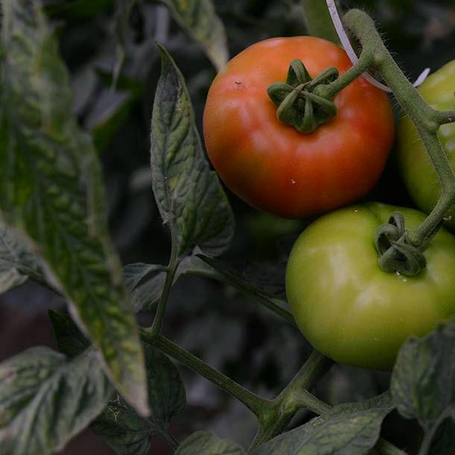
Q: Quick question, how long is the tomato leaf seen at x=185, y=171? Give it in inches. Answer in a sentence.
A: Measured along its longest side, the tomato leaf seen at x=185, y=171 is about 3.0 inches.
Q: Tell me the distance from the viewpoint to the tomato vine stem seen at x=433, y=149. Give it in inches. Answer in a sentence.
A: The tomato vine stem seen at x=433, y=149 lies at roughly 16.4 inches from the camera.
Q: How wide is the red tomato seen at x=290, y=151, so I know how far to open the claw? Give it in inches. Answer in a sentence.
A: The true width of the red tomato seen at x=290, y=151 is 2.9 inches.
